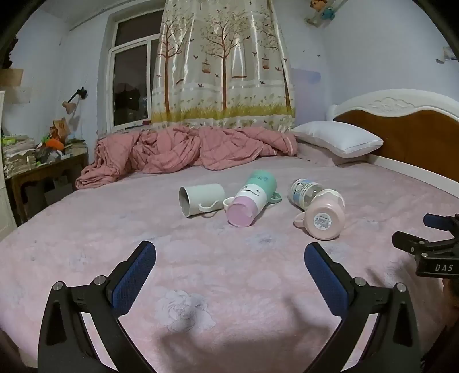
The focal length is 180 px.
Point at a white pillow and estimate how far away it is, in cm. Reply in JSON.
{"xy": [346, 140], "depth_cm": 79.8}
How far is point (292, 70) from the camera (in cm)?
127.1
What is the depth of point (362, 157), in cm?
95.4
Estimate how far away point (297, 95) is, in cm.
135.0
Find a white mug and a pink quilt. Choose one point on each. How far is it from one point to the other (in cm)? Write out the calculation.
White mug: pixel (196, 200), depth: about 43.6 cm
Pink quilt: pixel (171, 149), depth: about 105.9 cm
Offset across the image: about 40.4 cm
Depth offset = 105.9 - 43.6 = 62.3 cm
Straight-line distance = sqrt(offset across the image^2 + depth offset^2) = sqrt(40.4^2 + 62.3^2) = 74.3 cm
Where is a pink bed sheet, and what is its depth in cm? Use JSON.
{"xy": [228, 298], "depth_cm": 19.5}
